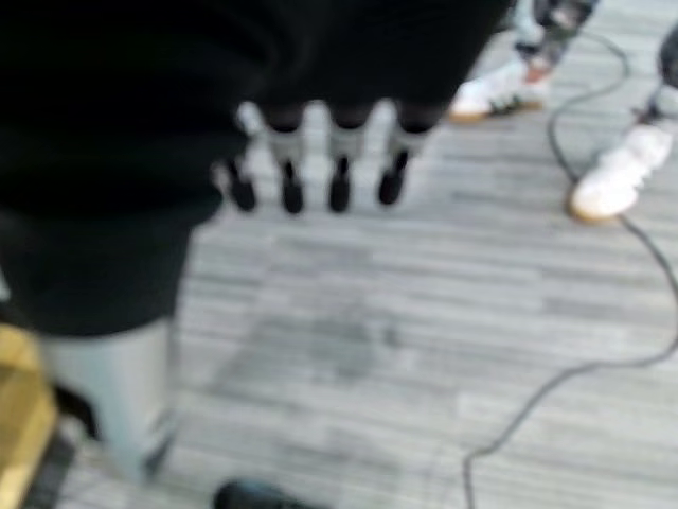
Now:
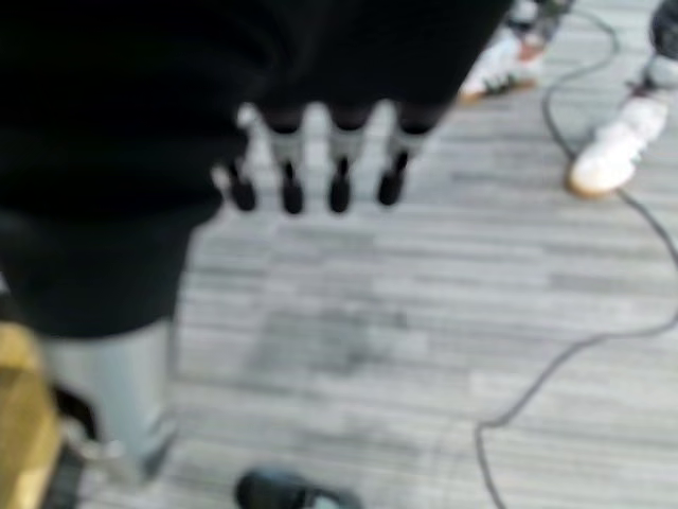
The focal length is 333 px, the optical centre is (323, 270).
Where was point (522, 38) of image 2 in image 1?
[529, 61]
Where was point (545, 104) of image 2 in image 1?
[550, 126]
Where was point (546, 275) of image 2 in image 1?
[541, 298]
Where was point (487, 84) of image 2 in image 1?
[493, 104]
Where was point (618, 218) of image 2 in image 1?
[617, 245]
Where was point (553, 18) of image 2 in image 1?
[560, 42]
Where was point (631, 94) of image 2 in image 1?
[636, 122]
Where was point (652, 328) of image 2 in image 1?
[646, 359]
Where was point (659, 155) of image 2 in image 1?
[665, 182]
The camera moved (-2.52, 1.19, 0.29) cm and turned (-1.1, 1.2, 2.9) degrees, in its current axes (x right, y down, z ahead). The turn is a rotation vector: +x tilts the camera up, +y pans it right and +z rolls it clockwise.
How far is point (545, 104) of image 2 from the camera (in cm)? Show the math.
Match in image 1: (550, 126)
Lens distortion: small
Without the rotation = (550, 126) rotated by (1.1, -1.2, -2.9) degrees = (534, 109)
Parallax in x = 534 - 545 = -11 px
Pixels from centre = 534 - 323 = 211 px
Depth = (focal length * move right - pixels from centre * move ahead) / parallax = (333 * (-2.52) - 211 * 0.29) / (-11) = (-839.16 - 61.19) / (-11) = -900.35 / (-11) = 81.9 cm
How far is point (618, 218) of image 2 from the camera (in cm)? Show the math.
Match in image 1: (617, 245)
Lens distortion: small
Without the rotation = (617, 245) rotated by (1.1, -1.2, -2.9) degrees = (604, 225)
Parallax in x = 604 - 618 = -14 px
Pixels from centre = 604 - 323 = 281 px
Depth = (focal length * move right - pixels from centre * move ahead) / parallax = (333 * (-2.52) - 281 * 0.29) / (-14) = (-839.16 - 81.49) / (-14) = -920.65 / (-14) = 65.8 cm
